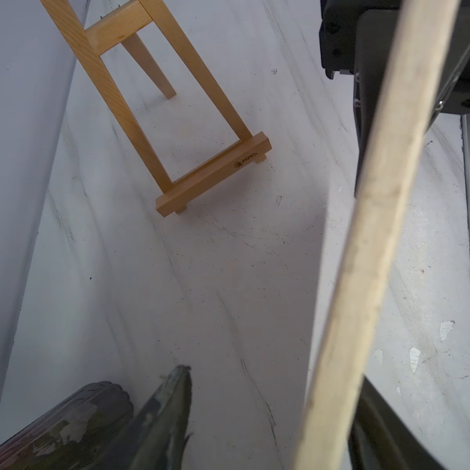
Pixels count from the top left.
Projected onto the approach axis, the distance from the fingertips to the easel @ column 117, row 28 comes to 0.26 m.
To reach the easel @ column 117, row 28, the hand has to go left.
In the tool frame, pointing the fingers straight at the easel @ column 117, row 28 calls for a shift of 0.15 m to the left and 0.14 m up.
